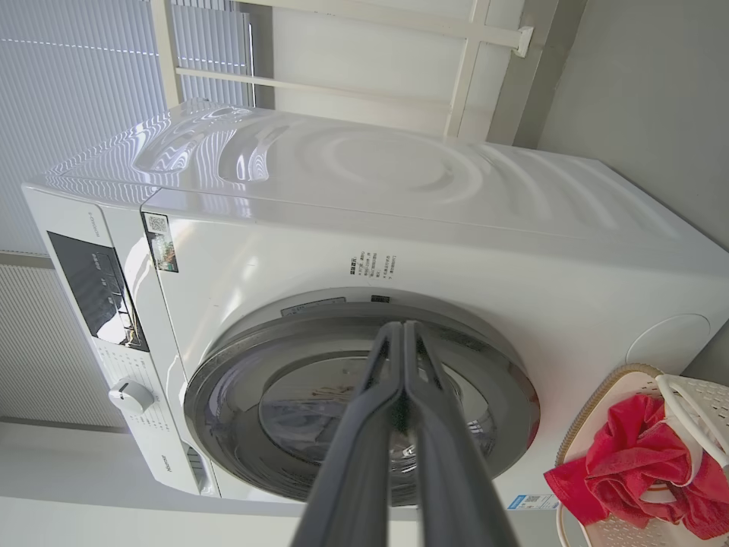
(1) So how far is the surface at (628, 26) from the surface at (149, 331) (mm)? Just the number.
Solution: 1067
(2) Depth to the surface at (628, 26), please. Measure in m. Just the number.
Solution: 0.772
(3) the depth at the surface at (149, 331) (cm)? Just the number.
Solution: 48.4
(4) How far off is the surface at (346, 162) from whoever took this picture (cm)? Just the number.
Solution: 59.7
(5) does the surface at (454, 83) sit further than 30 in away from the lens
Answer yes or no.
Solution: yes
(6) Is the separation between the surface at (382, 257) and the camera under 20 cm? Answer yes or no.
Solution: no
